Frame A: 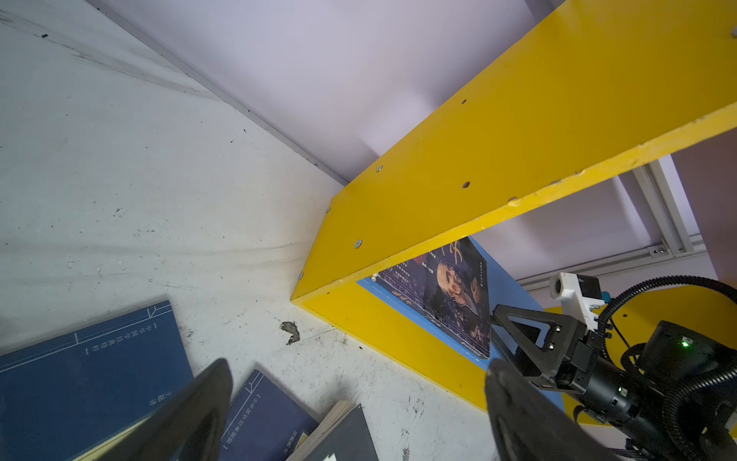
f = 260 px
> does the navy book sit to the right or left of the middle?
left
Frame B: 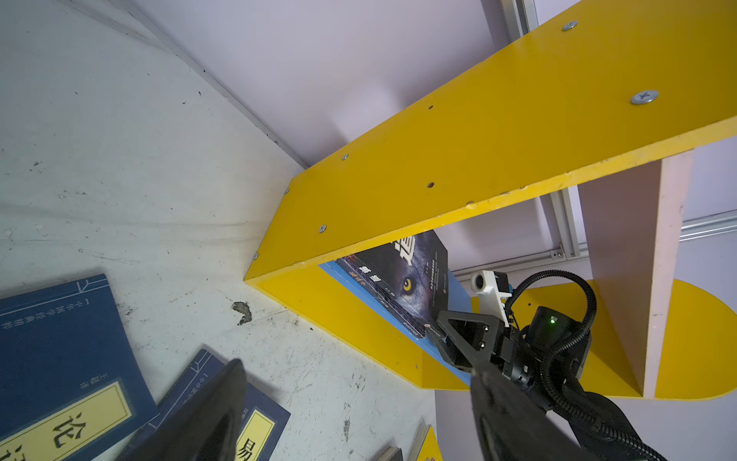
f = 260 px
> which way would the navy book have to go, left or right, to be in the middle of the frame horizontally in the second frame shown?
right
